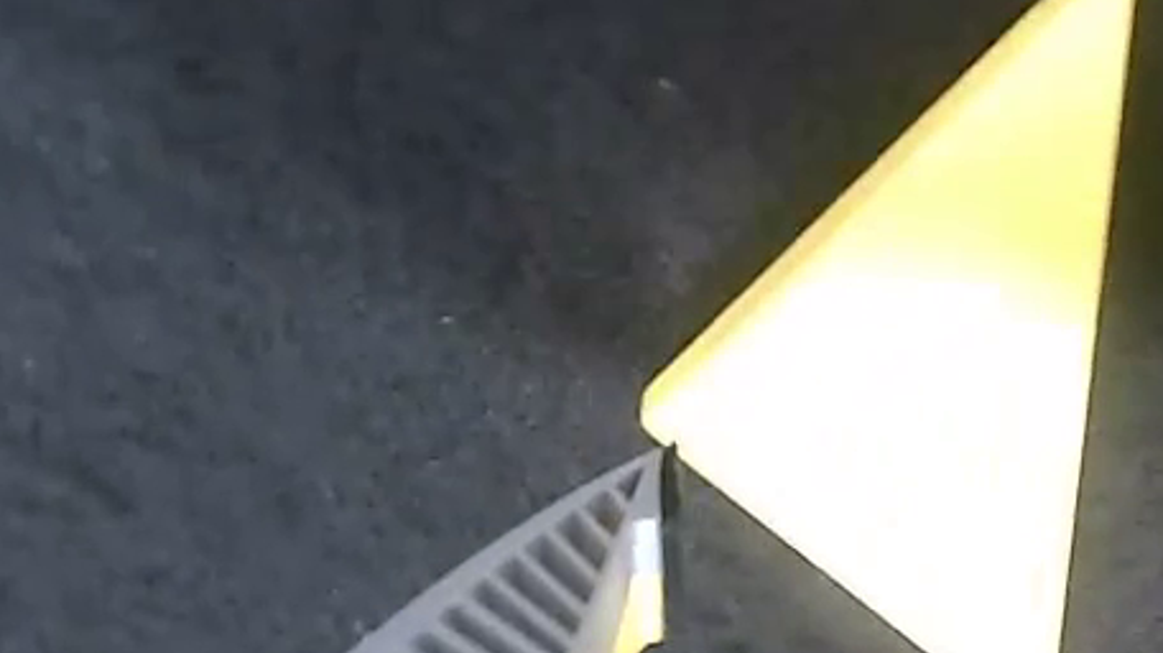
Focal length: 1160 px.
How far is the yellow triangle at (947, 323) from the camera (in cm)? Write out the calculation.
Actual size ≈ 3.9 cm
Edges: (737, 299), (1092, 340)
Size in the image = √((1092 - 737)² + (340 - 299)²) = 357 px
Distance = focal length × actual size / size in the image = 1160 × 3.9 / 357 = 12.7 cm
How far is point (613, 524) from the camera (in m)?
0.118
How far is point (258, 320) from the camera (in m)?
0.125
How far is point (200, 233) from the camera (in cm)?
12.0
